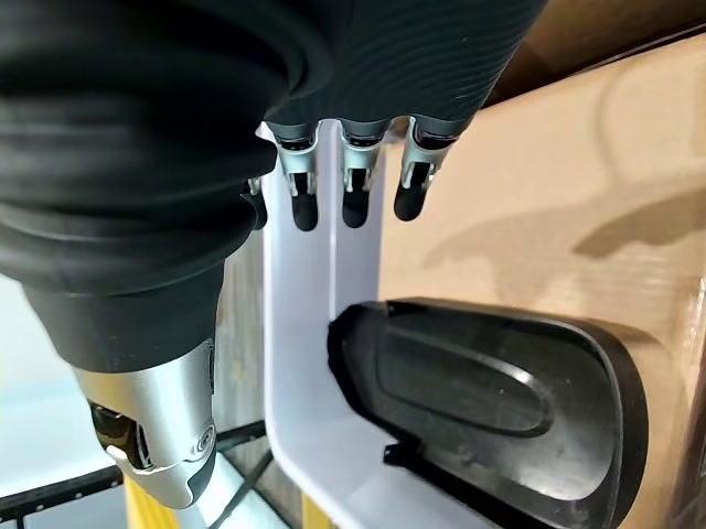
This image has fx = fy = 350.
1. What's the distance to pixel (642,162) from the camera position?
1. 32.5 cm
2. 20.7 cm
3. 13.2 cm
2. 20.7 cm
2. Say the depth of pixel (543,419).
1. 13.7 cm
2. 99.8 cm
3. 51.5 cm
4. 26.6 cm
4. 26.6 cm
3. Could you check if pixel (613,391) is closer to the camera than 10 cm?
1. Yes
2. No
2. No
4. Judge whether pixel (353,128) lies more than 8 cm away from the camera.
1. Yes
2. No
1. Yes
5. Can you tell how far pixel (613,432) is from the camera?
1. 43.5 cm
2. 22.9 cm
2. 22.9 cm
